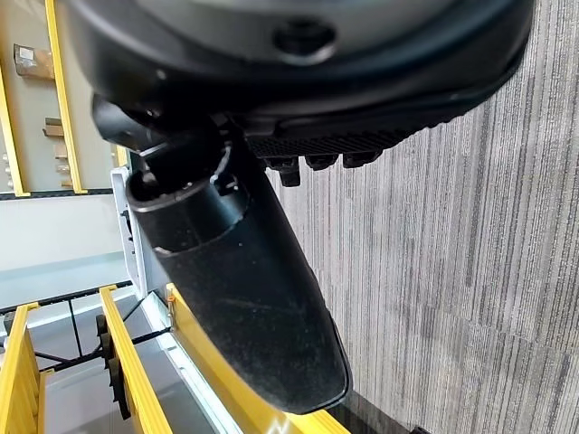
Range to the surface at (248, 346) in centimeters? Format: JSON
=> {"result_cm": 7.8}
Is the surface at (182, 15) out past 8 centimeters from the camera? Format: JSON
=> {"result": false}
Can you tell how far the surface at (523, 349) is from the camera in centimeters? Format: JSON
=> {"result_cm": 54.9}
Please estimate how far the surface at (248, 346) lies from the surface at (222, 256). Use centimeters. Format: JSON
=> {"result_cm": 3.0}
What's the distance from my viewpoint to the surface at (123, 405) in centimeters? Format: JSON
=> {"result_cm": 119.7}
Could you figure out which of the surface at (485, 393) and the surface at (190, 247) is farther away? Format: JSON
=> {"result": "surface at (485, 393)"}
